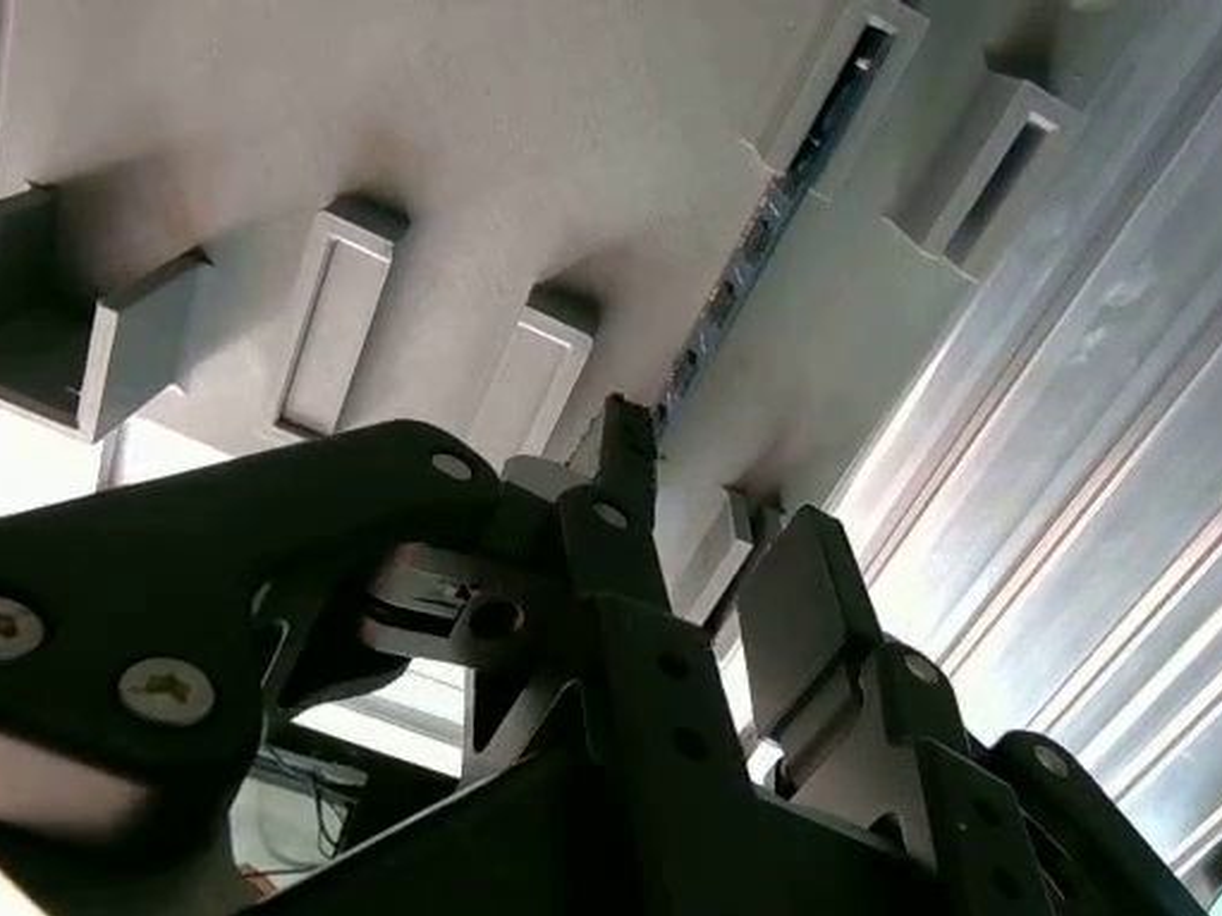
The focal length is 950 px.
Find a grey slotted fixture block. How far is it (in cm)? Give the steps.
Pixel: (347, 252)
Edge pixels: (290, 303), (369, 330)
Apparent span = √((369 - 290)² + (330 - 303)²) = 83 px
Physical span ≈ 1.8 cm
Depth = focal length × physical span / apparent span = 950 × 1.8 / 83 = 20.6 cm
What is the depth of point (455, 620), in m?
0.115
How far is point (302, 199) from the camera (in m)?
0.206
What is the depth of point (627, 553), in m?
0.113
